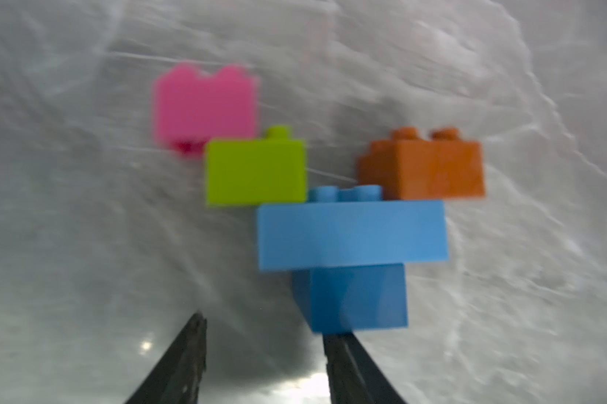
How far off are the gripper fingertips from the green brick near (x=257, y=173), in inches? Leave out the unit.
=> 2.2
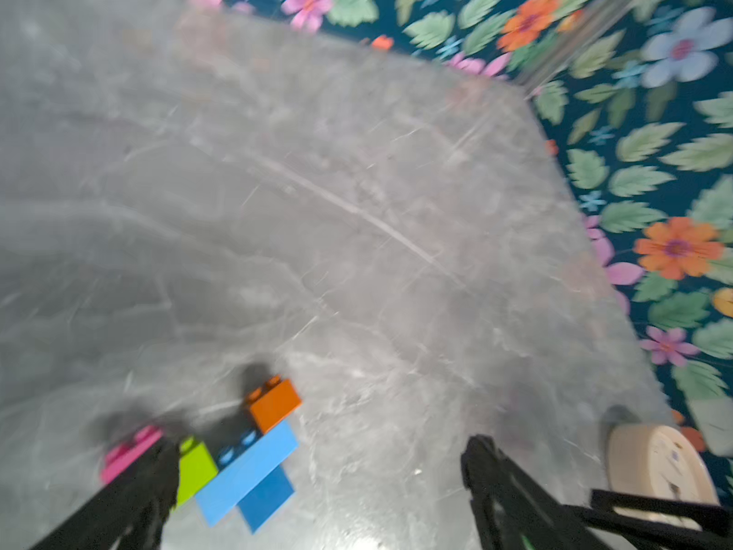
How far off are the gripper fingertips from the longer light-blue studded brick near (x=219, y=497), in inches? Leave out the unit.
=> 5.1
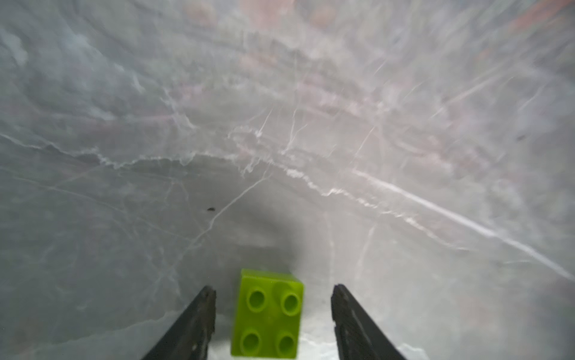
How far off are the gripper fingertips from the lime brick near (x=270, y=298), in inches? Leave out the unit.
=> 0.3
